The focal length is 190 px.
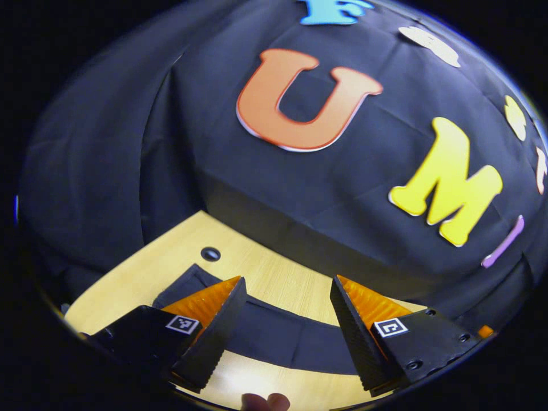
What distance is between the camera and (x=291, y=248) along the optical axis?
1.747 feet

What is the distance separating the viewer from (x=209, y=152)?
471mm

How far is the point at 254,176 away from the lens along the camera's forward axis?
0.466 metres

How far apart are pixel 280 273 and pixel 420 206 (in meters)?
0.450

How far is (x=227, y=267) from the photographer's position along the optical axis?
457mm

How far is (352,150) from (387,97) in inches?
7.71

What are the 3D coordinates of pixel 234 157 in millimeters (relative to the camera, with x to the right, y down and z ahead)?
(-107, -144, 460)

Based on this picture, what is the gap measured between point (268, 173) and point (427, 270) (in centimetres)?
61.4

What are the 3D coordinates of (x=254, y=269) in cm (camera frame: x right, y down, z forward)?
(-5.9, 20.3, 48.8)

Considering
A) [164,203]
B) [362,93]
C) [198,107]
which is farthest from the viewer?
[164,203]

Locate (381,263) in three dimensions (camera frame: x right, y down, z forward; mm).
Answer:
(314, 196, 448)

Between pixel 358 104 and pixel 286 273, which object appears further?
pixel 286 273

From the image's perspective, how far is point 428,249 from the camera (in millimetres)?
382

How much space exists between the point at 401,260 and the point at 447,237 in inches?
6.91

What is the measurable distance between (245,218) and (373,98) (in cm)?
51.5

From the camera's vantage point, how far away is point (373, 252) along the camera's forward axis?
1.446ft

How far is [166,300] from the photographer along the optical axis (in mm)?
286

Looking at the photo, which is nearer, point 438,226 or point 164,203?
point 438,226

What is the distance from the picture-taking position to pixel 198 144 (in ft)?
1.534

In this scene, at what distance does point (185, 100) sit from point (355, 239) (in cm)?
66.6

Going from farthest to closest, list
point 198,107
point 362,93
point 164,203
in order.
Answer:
1. point 164,203
2. point 198,107
3. point 362,93

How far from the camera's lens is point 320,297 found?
0.474 metres
